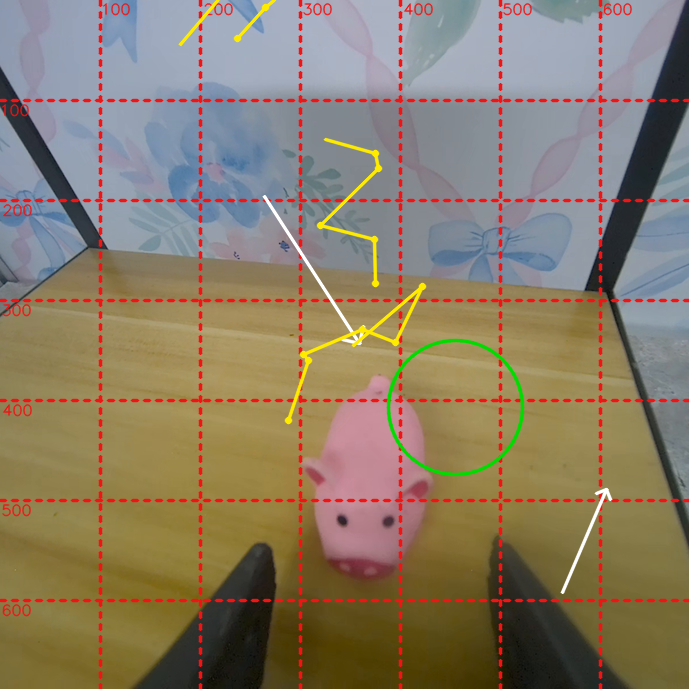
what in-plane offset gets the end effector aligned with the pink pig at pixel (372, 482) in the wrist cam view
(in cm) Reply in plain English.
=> 0.1 cm left and 1.6 cm up should do it.
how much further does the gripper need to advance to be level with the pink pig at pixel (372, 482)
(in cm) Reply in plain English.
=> Roughly 0.9 cm ahead of the tips.
